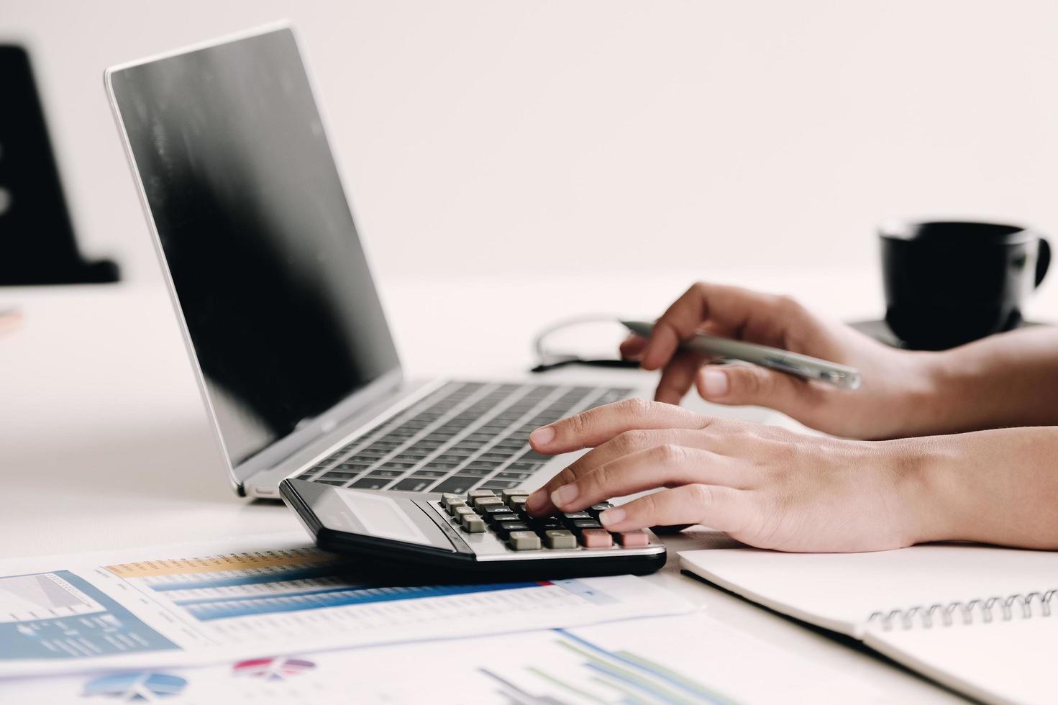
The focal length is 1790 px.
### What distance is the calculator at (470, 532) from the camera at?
75.9 centimeters.

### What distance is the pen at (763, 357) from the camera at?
96.3 centimeters.

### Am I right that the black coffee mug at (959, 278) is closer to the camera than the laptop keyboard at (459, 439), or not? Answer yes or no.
No.

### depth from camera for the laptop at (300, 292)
97.2 centimeters.

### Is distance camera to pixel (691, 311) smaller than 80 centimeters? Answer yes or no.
No.

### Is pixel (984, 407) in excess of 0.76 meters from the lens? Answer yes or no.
Yes.

